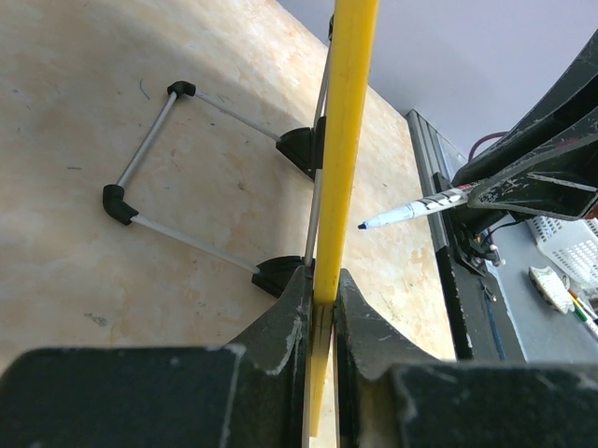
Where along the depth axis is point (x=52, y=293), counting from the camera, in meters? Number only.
0.188

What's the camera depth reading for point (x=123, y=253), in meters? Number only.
0.222

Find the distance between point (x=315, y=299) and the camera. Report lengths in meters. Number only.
0.114

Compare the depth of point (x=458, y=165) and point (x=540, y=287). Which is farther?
point (x=458, y=165)

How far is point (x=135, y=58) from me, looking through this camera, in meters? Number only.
0.324

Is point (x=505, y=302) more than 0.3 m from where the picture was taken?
Yes.

